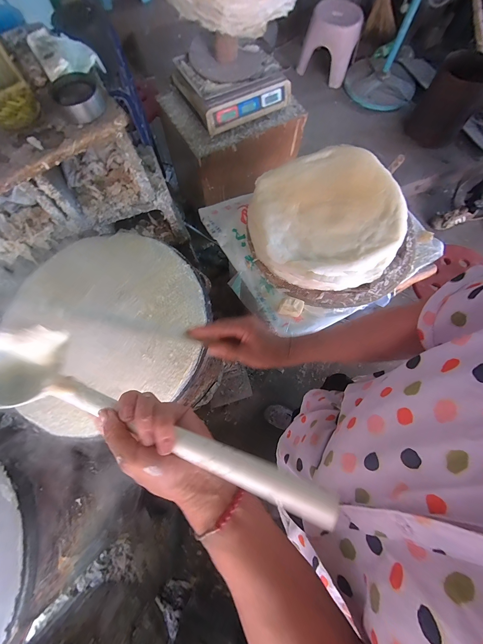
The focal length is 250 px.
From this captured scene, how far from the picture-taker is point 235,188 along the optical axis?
1.070 metres

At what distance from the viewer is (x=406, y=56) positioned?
1.705 metres

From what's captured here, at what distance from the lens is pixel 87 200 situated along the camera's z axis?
59.6 centimetres

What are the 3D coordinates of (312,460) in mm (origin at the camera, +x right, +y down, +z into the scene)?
(96, 185, 340)

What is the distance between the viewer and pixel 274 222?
0.619 m

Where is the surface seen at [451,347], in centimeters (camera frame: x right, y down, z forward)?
(17.9, 2.2, 21.6)

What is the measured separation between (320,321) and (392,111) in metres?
1.911

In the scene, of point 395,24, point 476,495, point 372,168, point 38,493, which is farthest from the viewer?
point 395,24

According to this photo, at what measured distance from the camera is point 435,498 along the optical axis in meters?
0.176

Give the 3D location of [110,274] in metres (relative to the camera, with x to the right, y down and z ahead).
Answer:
(-0.241, -0.088, 0.468)

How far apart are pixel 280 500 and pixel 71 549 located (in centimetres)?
55.0

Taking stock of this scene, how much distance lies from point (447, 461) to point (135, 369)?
415 millimetres

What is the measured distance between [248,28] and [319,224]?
0.542 metres

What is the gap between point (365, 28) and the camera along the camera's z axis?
1.649 meters

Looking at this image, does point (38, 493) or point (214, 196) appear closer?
point (38, 493)

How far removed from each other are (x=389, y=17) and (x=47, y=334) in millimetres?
2679

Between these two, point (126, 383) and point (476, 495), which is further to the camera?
point (126, 383)

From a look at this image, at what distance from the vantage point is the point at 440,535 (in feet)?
0.537

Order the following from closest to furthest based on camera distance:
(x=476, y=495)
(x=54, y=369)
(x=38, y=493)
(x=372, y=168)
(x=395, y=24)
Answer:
1. (x=476, y=495)
2. (x=54, y=369)
3. (x=38, y=493)
4. (x=372, y=168)
5. (x=395, y=24)

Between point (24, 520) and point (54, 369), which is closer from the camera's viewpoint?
point (54, 369)

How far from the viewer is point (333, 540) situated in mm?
253

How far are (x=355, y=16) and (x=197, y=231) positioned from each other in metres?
1.564

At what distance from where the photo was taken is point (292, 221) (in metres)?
0.622
